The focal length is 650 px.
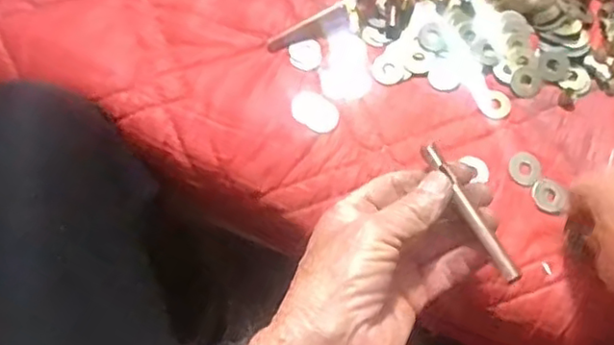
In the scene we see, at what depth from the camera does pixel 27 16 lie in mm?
481

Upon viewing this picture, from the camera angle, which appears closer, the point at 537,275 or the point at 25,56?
the point at 537,275

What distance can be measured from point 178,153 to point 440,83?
183 mm

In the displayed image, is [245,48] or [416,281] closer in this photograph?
[416,281]

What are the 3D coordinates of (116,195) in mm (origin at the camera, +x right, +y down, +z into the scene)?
(-122, 14, 434)

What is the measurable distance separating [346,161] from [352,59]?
77 millimetres

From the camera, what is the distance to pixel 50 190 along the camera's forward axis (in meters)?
0.41

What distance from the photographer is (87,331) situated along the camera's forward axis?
0.44m

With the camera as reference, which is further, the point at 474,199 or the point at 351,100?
the point at 351,100

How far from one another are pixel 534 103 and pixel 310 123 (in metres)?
0.15

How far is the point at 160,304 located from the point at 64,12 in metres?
0.22

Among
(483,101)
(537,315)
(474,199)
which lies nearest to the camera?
(474,199)

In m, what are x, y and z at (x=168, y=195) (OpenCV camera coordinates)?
(-0.092, 0.015, 0.447)

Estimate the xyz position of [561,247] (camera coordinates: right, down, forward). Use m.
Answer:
(0.157, 0.047, 0.397)

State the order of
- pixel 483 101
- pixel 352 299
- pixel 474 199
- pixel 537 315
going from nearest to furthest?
pixel 352 299, pixel 474 199, pixel 537 315, pixel 483 101

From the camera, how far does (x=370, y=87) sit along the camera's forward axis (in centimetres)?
44.4

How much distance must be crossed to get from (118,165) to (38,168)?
0.05 m

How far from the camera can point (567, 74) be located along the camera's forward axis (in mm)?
438

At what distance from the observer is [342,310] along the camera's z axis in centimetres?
30.6

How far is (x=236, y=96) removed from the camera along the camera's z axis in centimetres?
44.4

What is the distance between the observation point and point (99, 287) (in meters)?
0.44

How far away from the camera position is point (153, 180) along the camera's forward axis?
44.2 cm

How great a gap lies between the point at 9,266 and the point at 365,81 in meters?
0.25
